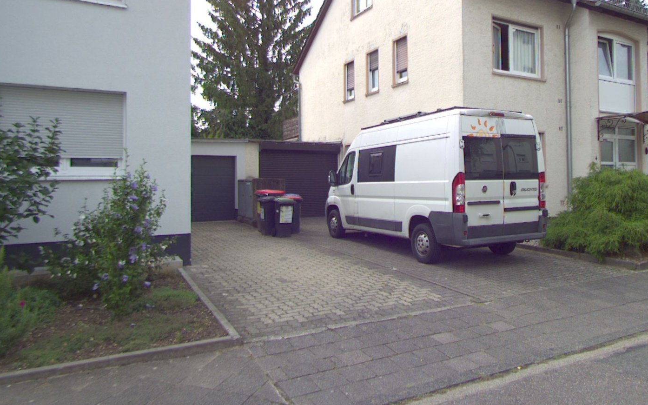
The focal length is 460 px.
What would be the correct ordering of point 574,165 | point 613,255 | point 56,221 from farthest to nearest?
point 574,165
point 613,255
point 56,221

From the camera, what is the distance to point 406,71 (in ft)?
44.4

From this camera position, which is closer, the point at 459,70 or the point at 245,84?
the point at 459,70

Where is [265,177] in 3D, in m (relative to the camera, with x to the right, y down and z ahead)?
(-1.61, -0.68, 12.80)

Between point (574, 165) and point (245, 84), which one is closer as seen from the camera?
point (574, 165)

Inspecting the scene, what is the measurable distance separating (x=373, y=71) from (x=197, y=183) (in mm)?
6492

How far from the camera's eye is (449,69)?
11124 millimetres

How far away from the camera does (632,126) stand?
1310 cm

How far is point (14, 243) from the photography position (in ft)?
22.4

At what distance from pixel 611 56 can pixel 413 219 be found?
8.96 meters

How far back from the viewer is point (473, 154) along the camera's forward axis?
7.13m

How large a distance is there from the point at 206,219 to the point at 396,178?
26.4 feet

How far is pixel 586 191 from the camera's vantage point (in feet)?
28.5

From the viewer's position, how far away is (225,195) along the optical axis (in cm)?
1487

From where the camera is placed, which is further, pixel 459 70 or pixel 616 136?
pixel 616 136

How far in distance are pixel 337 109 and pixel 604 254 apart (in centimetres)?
1059

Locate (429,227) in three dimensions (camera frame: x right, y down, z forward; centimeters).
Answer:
(178, 40, 774)

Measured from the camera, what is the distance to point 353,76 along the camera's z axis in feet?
51.4

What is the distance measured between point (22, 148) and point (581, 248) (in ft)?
29.1

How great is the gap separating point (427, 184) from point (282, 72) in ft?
77.4

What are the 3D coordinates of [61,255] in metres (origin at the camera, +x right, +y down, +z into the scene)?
(-3.17, 0.60, 5.83)

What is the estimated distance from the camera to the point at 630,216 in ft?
25.7

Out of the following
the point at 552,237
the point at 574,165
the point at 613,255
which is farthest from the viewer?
the point at 574,165
